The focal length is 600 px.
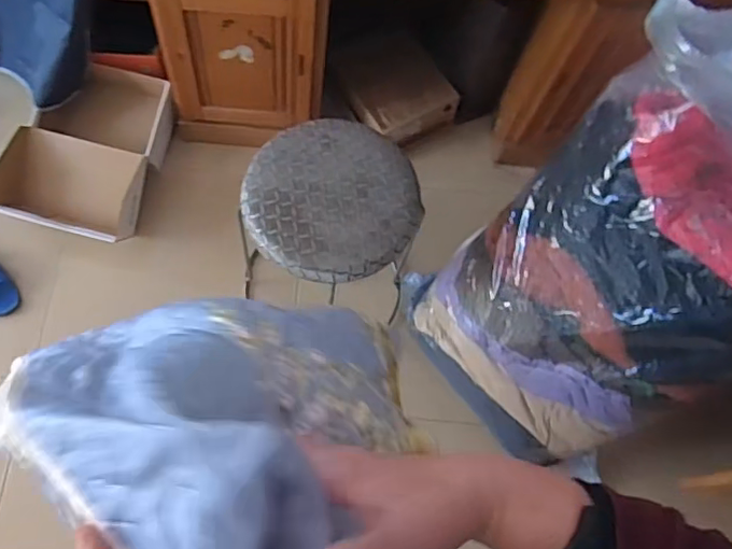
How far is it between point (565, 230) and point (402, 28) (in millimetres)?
676

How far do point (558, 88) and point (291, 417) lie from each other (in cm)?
113.2

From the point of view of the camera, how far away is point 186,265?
1580 mm

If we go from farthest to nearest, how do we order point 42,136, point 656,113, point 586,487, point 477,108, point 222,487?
point 477,108
point 42,136
point 656,113
point 586,487
point 222,487

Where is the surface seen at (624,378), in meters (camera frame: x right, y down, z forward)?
(0.417, 0.177, 1.075)

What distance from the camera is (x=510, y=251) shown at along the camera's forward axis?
1.11m

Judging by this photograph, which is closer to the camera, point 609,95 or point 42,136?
point 609,95

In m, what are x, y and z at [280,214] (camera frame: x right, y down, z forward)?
(-0.149, -0.097, 0.995)

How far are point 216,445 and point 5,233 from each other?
140.7 centimetres

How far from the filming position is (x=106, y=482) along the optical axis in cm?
28.9

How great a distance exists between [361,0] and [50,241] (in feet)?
3.04

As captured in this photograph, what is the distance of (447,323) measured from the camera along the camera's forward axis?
126.1 cm

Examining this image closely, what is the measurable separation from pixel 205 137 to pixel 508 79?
736 millimetres

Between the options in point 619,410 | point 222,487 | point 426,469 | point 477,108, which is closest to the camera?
point 222,487

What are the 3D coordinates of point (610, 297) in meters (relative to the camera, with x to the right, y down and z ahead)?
(0.365, 0.039, 1.000)

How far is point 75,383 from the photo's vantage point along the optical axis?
415 mm

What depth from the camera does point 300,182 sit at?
3.326 feet

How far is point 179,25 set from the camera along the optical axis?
46.16 inches

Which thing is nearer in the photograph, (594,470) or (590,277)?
(590,277)

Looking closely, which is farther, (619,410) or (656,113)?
(619,410)

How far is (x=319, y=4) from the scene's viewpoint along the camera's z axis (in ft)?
3.77

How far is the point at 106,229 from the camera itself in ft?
4.90

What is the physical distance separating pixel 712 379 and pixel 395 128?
845mm
